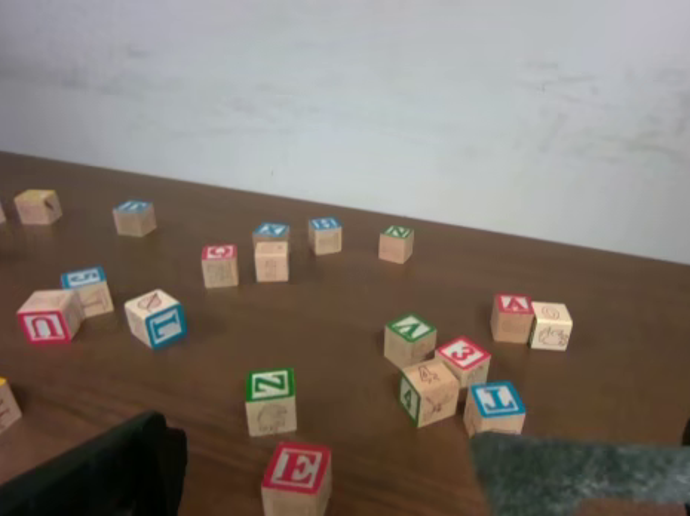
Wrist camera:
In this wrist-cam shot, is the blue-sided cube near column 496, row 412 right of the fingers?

yes

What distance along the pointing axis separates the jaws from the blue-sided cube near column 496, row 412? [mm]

168 mm

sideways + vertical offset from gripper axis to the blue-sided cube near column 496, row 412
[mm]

53 mm to the right, then 141 mm down

